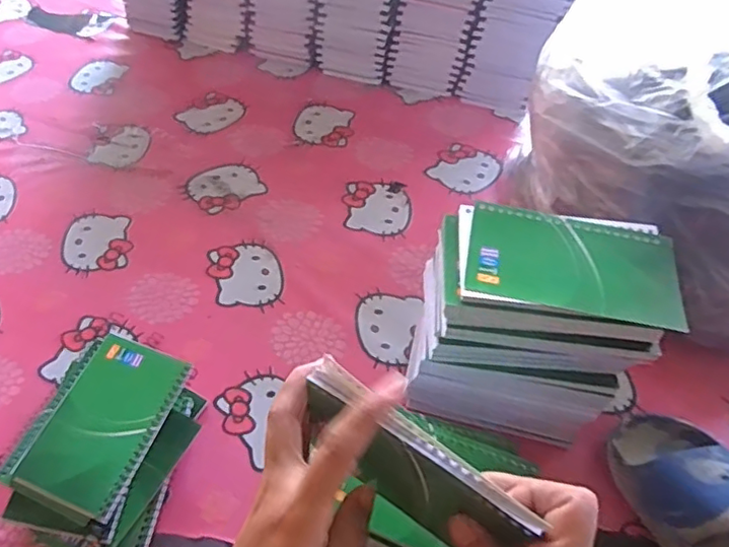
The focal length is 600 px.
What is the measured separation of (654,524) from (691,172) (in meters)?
0.253

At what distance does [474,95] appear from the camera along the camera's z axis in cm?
79.1

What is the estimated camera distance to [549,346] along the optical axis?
42.0 centimetres

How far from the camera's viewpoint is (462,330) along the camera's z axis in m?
0.408

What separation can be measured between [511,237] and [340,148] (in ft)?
1.137

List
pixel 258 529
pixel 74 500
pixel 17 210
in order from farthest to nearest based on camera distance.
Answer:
pixel 17 210 → pixel 74 500 → pixel 258 529

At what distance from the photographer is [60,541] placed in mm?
394

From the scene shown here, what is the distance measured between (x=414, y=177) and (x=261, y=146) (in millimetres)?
183

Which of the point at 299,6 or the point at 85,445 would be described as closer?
the point at 85,445

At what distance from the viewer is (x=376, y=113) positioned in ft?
2.535

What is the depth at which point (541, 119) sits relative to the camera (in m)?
0.572

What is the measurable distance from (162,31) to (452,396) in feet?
2.208

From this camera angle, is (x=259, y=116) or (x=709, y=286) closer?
(x=709, y=286)

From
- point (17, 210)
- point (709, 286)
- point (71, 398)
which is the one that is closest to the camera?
point (71, 398)

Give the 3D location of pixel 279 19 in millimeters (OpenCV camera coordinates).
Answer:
(-115, -333, 787)

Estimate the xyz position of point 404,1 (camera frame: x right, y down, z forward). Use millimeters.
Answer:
(42, -322, 734)

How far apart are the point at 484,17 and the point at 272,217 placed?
1.117ft

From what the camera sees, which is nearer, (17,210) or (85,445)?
(85,445)

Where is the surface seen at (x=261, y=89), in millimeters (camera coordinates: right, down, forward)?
(-140, -243, 787)

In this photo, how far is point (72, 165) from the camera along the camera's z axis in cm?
66.9

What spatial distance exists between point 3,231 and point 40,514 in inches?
13.15

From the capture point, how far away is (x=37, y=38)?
2.728 ft

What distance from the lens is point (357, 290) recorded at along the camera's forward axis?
1.925ft
